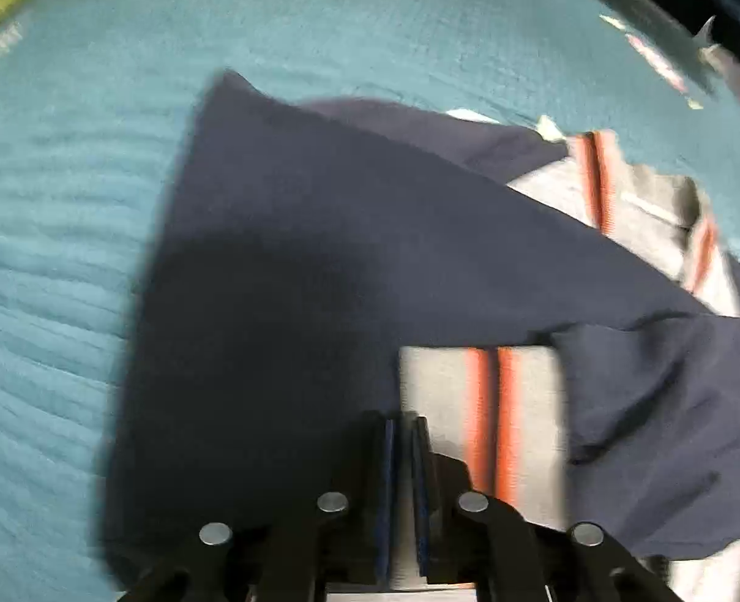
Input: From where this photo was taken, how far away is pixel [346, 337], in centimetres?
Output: Close to 12 centimetres.
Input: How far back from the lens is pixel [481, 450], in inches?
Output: Approximately 4 inches.
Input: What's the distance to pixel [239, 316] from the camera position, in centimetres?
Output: Somewhere near 12 centimetres.
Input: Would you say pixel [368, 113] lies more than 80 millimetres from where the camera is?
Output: Yes.
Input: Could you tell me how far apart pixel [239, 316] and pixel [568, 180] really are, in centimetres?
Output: ~16 centimetres
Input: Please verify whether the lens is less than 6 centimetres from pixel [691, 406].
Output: No.
